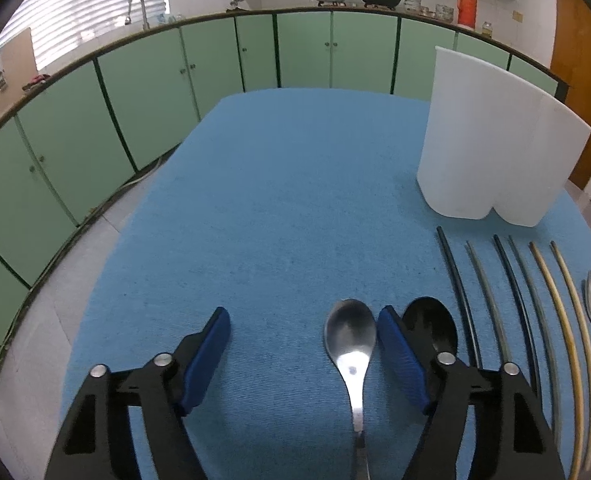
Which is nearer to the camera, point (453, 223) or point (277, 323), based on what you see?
point (277, 323)

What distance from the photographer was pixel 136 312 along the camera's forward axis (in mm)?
129

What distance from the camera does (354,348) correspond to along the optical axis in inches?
4.33

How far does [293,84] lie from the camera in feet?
5.639

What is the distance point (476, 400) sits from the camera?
0.052m

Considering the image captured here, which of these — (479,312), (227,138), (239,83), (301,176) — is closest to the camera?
(479,312)

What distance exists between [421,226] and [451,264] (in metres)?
0.037

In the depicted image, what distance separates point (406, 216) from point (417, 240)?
0.023 metres

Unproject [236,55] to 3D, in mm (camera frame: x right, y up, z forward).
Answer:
(-399, 1221, 1256)

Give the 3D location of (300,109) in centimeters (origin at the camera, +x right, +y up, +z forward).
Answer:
(0.6, 17.5, 29.8)

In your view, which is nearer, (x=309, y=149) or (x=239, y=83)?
(x=309, y=149)

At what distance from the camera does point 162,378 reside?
6.2 centimetres

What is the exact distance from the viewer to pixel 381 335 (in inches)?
4.27

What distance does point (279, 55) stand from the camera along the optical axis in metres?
1.557

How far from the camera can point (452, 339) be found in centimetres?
9.9

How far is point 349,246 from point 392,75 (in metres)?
1.697

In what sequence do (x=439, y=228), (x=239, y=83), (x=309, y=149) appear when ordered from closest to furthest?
1. (x=439, y=228)
2. (x=309, y=149)
3. (x=239, y=83)

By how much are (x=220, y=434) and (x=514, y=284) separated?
0.676ft

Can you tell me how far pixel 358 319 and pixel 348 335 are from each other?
10 millimetres

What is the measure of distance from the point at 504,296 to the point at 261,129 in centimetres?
28.6

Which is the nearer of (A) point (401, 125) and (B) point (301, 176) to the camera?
(B) point (301, 176)

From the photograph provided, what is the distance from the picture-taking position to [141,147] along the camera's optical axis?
104.3cm

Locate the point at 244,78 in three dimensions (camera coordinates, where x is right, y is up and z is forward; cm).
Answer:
(-37.0, 113.0, 143.3)
